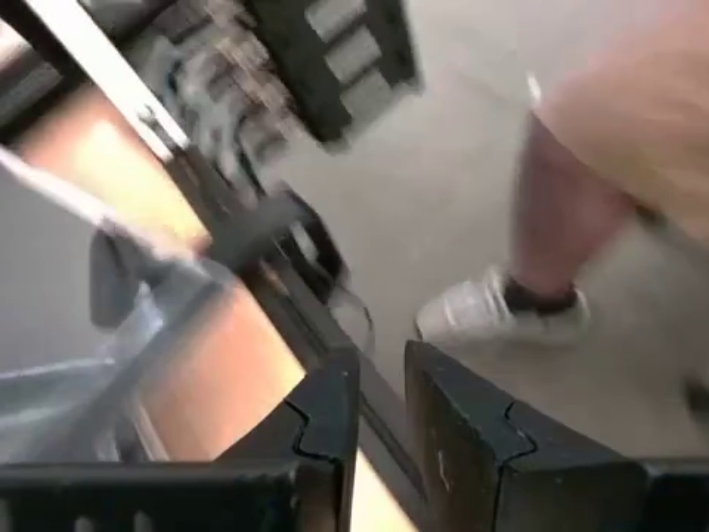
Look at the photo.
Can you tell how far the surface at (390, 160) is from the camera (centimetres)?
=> 125.0 cm
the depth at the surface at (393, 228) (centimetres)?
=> 115.4 cm
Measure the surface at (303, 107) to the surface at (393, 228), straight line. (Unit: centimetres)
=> 75.8 cm
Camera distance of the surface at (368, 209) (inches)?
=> 47.1 in
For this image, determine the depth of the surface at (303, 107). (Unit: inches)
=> 16.1 in
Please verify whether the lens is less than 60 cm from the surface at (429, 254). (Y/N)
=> N
